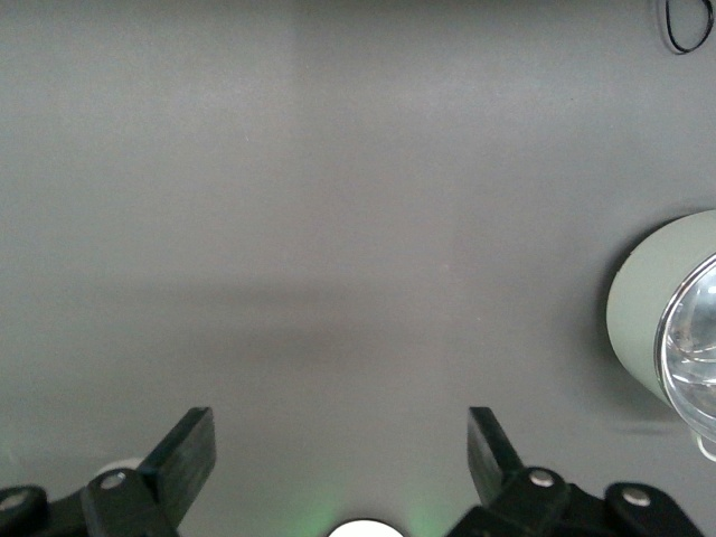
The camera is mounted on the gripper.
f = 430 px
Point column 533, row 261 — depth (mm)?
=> 563 millimeters
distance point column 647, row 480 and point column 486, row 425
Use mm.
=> 673 millimeters
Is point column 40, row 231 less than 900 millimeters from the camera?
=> yes
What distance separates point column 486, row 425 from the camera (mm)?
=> 132 millimeters
